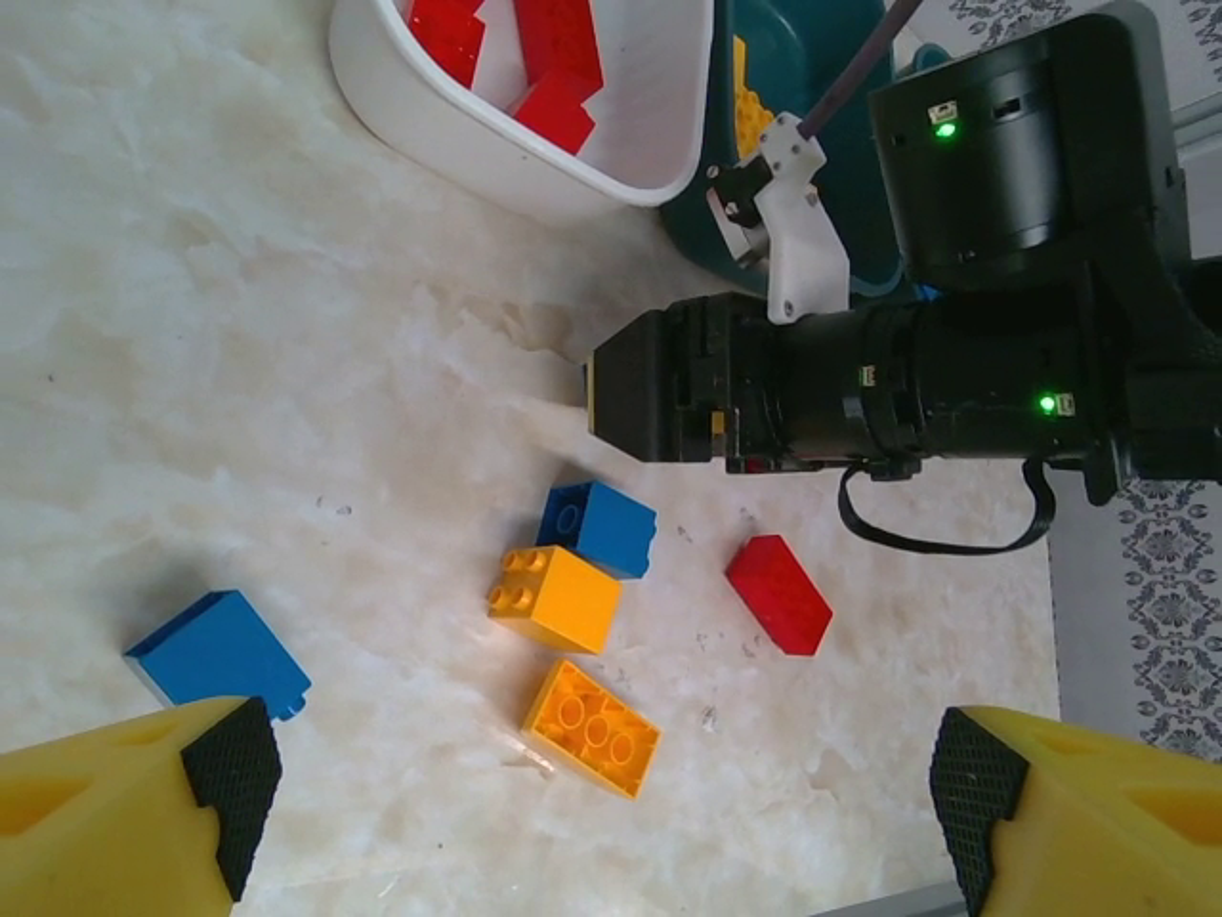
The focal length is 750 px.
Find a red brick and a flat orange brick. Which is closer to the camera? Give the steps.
Red brick: at (778, 595), depth ≈ 40.0 cm
Flat orange brick: at (594, 726), depth ≈ 31.3 cm
Comparison: 31.3 < 40.0
Answer: flat orange brick
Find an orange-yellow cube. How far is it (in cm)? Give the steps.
Position in the image: (556, 598)
Edges: (501, 574), (612, 621)
Apparent size = sqrt((612 - 501)^2 + (621 - 574)^2) = 121 px
Physical size ≈ 5.0 cm
Distance = focal length * physical size / apparent size = 750 * 5.0 / 121 = 31.0 cm
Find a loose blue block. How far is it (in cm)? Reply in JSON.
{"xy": [216, 656], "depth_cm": 21.7}
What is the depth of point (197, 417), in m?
0.252
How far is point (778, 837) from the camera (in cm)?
40.4
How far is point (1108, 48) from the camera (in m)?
0.180
